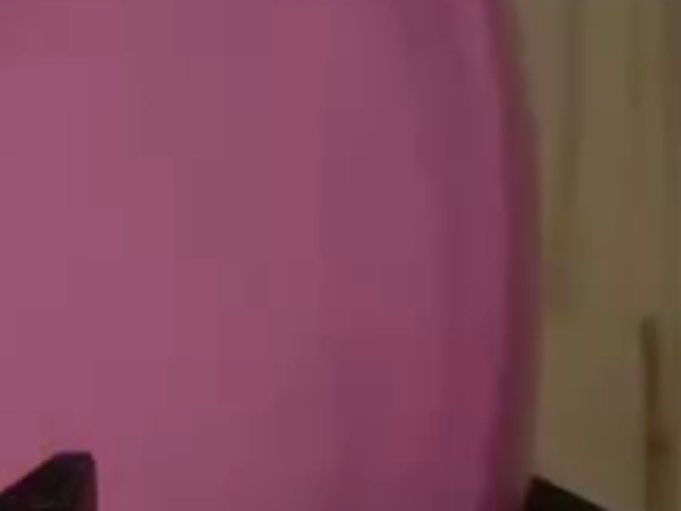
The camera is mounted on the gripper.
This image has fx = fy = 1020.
The depth of the spot at (628, 307) is 30.7 cm.
The estimated depth of the spot at (676, 222) from the camera is 30.7 cm.
The camera depth at the spot at (578, 307) is 31.3 cm.
The distance between the lens and the spot at (559, 408) is 30.8 cm.
From the viewpoint of this photo, the spot at (676, 190) is 30.9 cm away.
The distance from the camera to the spot at (556, 452) comes out to 30.6 cm.
distance from the spot at (676, 222) to the spot at (559, 408) is roughly 6.2 cm
